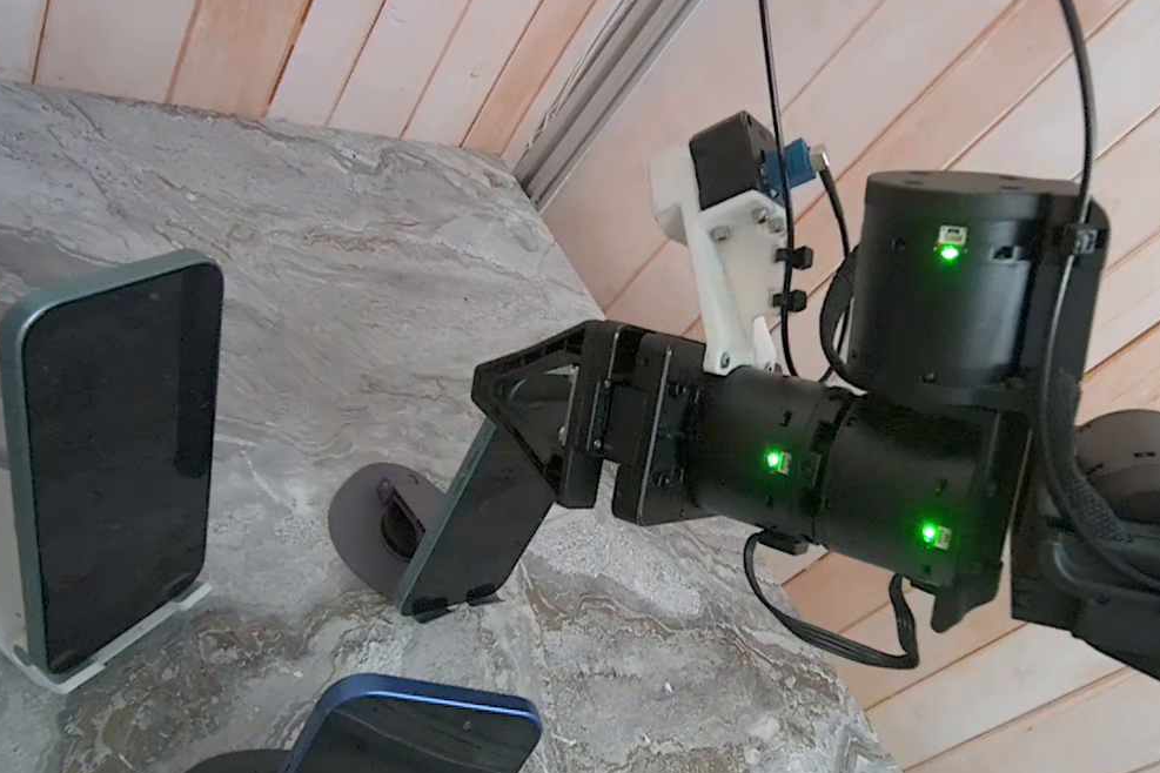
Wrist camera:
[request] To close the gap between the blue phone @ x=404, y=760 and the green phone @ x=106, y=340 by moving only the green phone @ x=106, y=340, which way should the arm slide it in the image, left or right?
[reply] right
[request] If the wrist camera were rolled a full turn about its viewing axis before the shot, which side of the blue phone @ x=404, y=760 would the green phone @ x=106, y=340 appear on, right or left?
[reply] left
